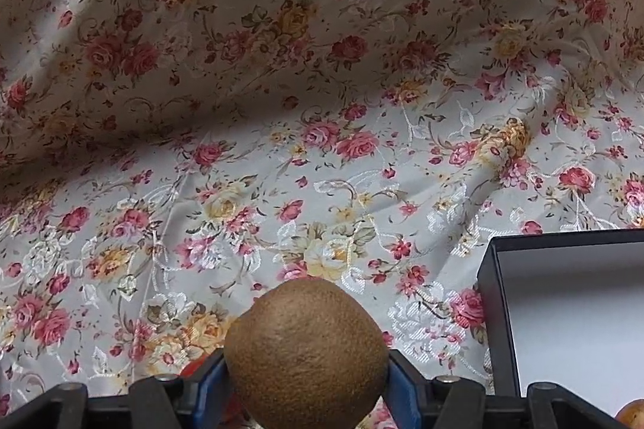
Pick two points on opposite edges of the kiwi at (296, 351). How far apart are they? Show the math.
Actual size ≈ 4.2 cm
Edge pixels: (252, 305), (362, 418)
Size in the image = √((362 - 252)² + (418 - 305)²) = 158 px
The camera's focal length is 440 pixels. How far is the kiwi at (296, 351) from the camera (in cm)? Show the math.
Distance = focal length × actual size / size in the image = 440 × 4.2 / 158 = 11.7 cm
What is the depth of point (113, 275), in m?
0.266
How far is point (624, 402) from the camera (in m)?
0.182
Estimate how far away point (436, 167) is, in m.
0.279
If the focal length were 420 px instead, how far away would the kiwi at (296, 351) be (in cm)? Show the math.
Distance = focal length × actual size / size in the image = 420 × 4.2 / 158 = 11.2 cm
